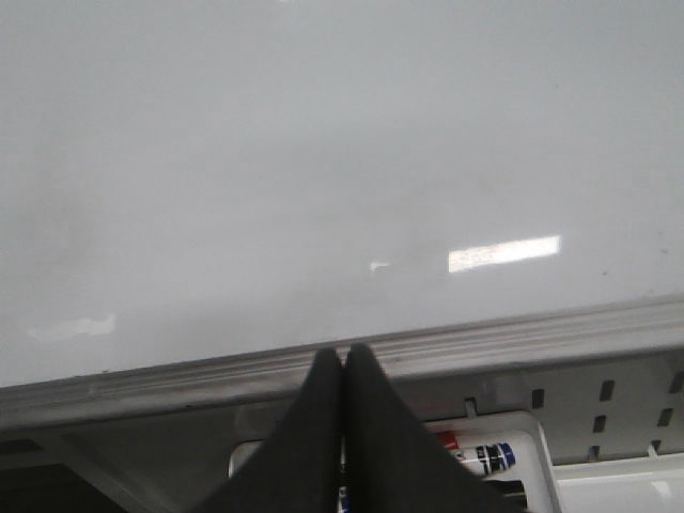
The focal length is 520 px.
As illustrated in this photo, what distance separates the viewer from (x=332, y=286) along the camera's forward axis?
21.3 centimetres

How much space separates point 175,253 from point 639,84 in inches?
7.58

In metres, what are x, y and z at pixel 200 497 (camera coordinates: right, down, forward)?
(-0.119, 0.206, 0.431)

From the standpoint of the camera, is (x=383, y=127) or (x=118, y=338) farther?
(x=118, y=338)

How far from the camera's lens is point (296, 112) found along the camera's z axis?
213mm

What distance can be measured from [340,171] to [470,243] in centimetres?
5.9

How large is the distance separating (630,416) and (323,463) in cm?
32.7

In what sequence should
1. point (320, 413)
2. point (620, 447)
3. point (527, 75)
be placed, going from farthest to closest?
point (620, 447) > point (527, 75) > point (320, 413)

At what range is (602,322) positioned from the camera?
19.6cm

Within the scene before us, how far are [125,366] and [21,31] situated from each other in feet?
0.50

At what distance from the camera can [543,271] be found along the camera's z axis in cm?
20.0

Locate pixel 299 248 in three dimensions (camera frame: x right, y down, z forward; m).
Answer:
(-0.019, 0.001, 0.215)

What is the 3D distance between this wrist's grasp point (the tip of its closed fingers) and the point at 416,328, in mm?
95

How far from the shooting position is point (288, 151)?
21.4 cm

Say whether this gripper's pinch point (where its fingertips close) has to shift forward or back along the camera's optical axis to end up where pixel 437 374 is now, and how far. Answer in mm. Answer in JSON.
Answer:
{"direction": "forward", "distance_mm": 89}

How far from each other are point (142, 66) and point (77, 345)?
0.12m

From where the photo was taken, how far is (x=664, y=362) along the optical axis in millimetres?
198

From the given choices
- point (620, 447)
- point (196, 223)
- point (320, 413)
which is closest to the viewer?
point (320, 413)

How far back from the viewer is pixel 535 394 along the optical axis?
31.5 cm

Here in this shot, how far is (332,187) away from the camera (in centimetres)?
21.2

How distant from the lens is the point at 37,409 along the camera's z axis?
0.765ft

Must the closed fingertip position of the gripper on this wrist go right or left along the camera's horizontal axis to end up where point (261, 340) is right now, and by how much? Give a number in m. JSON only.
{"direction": "left", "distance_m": 0.036}

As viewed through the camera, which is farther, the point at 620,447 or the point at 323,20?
the point at 620,447

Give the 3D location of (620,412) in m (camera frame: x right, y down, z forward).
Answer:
(0.171, 0.104, 0.328)

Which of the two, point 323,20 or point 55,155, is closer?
point 323,20

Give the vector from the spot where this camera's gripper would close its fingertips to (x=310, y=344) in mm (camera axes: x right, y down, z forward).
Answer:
(-15, 9, 98)

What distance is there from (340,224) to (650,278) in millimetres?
117
